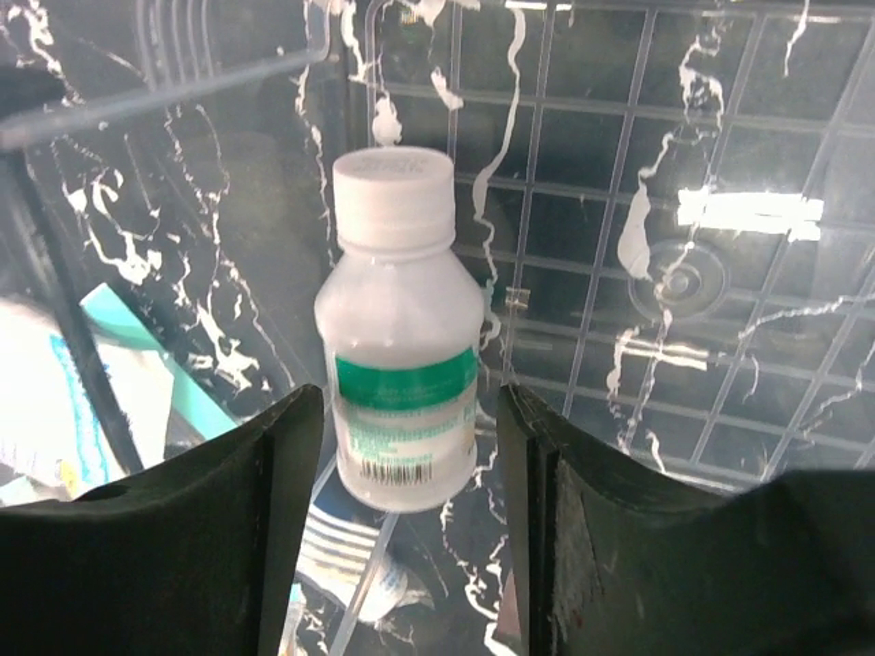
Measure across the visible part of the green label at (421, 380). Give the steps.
True span ≈ 3.5 cm
Edges: (339, 387), (474, 377)
Span in the image = √((474 − 339)² + (387 − 377)²) = 135 px
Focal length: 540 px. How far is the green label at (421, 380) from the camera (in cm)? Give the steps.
Distance = focal length × true span ÷ span in the image = 540 × 3.5 ÷ 135 = 14.0 cm
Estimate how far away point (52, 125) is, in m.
0.180
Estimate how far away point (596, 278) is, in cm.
15.5
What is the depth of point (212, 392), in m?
0.230
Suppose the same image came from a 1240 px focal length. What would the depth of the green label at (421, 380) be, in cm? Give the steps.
Distance = focal length × true span ÷ span in the image = 1240 × 3.5 ÷ 135 = 32.1 cm
